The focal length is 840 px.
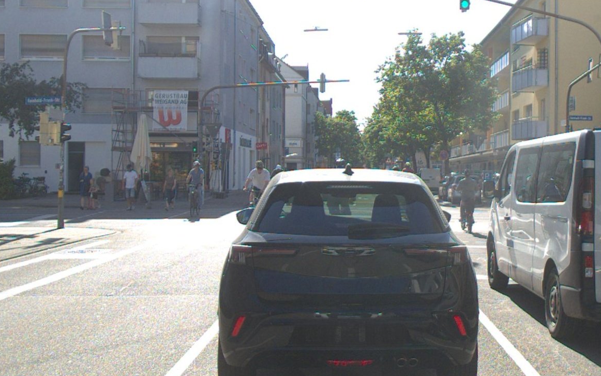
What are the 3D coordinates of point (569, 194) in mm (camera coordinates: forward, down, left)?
(7386, 63, -2433)

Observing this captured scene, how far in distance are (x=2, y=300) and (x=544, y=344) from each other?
6.63m

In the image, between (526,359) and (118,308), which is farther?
(118,308)

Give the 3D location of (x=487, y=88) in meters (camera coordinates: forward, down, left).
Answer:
(56.75, -6.54, -12.91)

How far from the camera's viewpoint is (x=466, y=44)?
56853mm

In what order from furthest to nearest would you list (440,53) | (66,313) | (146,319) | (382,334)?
(440,53), (66,313), (146,319), (382,334)

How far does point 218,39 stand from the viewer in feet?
154

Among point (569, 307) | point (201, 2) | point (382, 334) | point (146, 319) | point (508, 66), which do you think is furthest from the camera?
point (508, 66)

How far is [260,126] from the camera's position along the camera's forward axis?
66.7 meters

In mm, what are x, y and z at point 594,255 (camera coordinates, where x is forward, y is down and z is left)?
(7025, 555, -2524)

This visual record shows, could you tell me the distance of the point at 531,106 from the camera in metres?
50.6

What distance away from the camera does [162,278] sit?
12.4 meters

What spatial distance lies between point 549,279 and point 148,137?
3630 cm

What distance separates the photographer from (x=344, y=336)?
5201mm

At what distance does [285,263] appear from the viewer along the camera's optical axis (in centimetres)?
527

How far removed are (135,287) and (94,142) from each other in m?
37.5

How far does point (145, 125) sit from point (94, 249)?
2608cm

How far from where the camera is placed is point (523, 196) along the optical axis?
31.8 ft

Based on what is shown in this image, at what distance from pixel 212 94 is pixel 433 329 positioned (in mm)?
42537

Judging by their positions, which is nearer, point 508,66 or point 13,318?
point 13,318

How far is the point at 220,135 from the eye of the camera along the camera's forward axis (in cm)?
4712

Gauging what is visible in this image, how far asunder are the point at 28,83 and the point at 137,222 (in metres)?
19.1

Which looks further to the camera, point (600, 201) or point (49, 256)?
point (49, 256)
